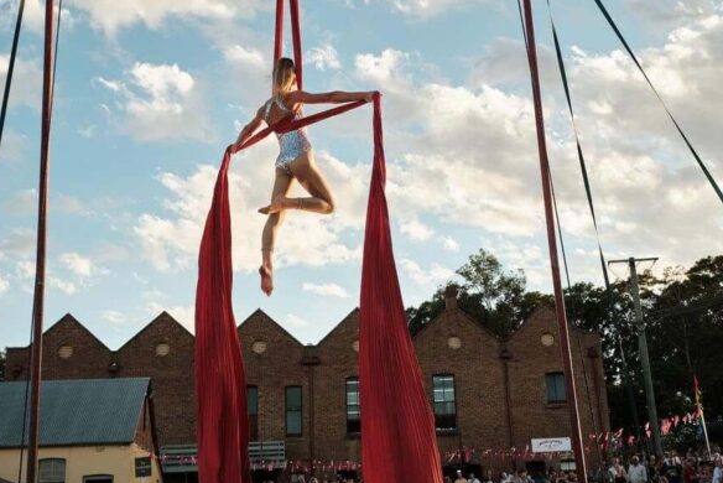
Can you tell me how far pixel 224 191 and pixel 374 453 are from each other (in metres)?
2.20

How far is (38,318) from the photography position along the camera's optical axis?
666 centimetres

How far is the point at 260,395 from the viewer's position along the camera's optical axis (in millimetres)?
30181

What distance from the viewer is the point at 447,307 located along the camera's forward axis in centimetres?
3110

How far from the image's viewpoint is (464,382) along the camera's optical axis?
3023 centimetres

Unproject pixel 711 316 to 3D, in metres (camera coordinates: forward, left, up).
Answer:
(41.51, -15.63, -3.33)

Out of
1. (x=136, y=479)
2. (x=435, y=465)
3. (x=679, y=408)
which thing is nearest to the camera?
(x=435, y=465)

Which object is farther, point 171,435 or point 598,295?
point 598,295

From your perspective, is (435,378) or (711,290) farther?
(711,290)

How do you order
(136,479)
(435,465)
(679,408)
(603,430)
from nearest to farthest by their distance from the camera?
(435,465), (136,479), (603,430), (679,408)

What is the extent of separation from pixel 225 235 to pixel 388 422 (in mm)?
1801

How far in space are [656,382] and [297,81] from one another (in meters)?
38.5

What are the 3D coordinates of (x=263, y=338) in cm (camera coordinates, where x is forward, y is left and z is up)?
(3081, 325, -320)

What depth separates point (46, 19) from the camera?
735cm

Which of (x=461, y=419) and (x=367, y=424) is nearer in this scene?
(x=367, y=424)

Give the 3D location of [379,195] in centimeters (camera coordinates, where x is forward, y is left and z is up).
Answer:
(610, -12, 31)

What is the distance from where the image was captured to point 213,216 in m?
6.56

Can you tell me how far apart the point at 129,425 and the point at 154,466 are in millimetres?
3028

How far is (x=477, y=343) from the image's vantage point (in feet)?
100

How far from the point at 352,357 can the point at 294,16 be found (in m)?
24.2

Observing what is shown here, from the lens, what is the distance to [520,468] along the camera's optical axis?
95.8 feet

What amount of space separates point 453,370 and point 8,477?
1371 cm

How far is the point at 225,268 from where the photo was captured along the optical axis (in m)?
6.38
